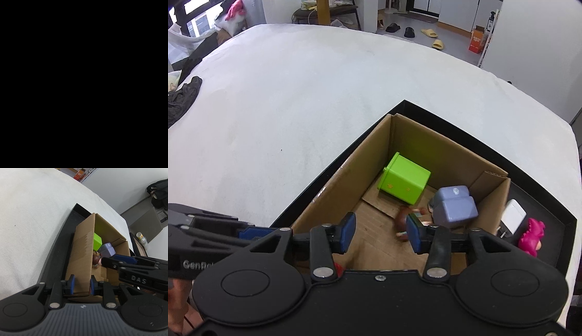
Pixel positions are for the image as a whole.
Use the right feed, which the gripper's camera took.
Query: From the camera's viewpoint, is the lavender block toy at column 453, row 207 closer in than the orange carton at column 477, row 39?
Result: yes
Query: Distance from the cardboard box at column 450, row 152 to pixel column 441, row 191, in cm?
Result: 4.7 cm
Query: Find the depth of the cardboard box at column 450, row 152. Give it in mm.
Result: 207 mm
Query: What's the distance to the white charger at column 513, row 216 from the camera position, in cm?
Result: 23.7 cm
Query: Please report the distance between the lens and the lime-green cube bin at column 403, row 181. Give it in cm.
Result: 22.3 cm
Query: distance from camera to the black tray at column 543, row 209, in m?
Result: 0.259 m
